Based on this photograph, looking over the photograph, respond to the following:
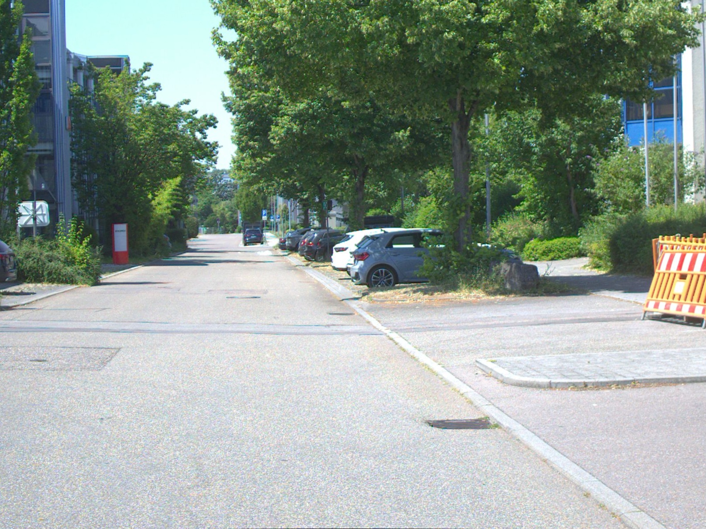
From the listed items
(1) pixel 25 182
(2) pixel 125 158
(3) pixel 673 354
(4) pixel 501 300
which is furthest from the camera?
(2) pixel 125 158

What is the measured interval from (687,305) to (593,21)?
9.03 m

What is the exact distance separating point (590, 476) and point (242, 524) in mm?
2466

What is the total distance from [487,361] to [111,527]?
981 centimetres

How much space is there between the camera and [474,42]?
2758cm

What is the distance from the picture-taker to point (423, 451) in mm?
10683

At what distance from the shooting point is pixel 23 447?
424 inches

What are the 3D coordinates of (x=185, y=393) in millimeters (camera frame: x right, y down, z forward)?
(-1594, 1217, 14395)

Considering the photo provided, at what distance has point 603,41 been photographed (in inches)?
1157

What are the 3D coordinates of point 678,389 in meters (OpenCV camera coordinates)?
(2.91, 1.11, 13.53)

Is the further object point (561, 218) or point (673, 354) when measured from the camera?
point (561, 218)

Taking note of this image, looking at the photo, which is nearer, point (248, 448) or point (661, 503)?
point (661, 503)

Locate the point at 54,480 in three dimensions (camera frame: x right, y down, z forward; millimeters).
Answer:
(-1842, 1329, 9335)

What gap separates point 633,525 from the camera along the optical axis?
26.0ft

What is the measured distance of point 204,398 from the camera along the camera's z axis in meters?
14.0

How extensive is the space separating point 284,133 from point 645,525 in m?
52.0

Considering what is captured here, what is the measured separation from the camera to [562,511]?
8414 millimetres

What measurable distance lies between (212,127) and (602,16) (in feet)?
146

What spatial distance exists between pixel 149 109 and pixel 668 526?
6718cm

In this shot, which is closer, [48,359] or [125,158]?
[48,359]

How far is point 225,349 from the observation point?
64.7 ft

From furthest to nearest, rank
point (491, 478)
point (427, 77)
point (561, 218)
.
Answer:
point (561, 218), point (427, 77), point (491, 478)

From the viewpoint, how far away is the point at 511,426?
11947 millimetres
